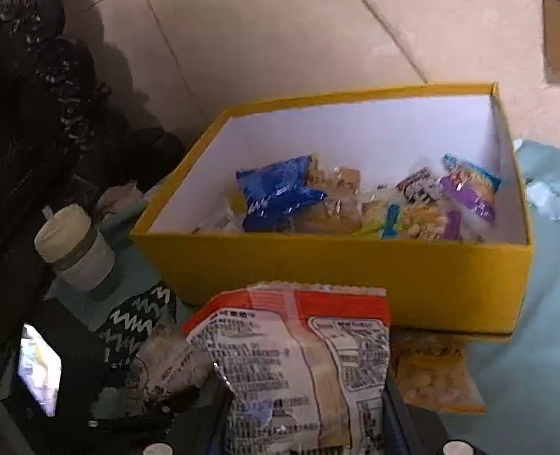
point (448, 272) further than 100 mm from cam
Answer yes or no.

Yes.

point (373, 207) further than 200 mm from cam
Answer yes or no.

Yes.

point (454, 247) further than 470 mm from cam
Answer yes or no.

No.

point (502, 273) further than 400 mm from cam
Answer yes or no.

No.

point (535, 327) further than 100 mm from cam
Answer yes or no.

Yes.

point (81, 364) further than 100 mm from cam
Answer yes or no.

Yes.

